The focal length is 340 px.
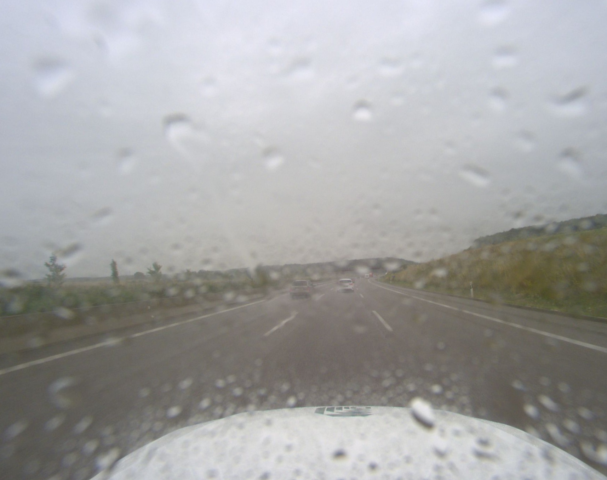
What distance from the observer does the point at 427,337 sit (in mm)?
8134

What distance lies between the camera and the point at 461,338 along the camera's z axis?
7902 mm

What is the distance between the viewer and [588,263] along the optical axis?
16.9 m

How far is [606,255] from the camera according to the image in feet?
53.9

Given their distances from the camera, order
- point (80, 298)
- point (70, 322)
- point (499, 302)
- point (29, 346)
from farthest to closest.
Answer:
1. point (499, 302)
2. point (80, 298)
3. point (70, 322)
4. point (29, 346)

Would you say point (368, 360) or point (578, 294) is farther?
point (578, 294)

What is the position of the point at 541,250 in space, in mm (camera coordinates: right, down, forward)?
(18545, 778, 24967)

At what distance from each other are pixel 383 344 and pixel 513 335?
348 cm

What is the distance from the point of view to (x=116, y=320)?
36.5 ft

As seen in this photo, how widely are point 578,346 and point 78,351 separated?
1070 cm

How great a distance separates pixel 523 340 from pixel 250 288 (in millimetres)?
21429

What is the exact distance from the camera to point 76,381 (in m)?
5.34

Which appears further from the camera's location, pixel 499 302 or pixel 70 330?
pixel 499 302

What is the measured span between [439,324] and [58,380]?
31.0 ft

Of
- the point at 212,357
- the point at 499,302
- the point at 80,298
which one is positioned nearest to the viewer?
the point at 212,357

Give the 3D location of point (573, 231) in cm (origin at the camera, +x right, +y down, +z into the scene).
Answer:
(2155, -69, 2545)

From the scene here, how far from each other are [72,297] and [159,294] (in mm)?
4378

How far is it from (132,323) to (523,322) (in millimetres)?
12703

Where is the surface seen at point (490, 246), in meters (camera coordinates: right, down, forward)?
(23.60, 0.70, 41.23)

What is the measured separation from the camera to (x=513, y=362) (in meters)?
5.50

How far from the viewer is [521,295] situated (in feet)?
64.1

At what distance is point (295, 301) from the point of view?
2400 centimetres

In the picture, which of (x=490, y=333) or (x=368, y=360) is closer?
(x=368, y=360)
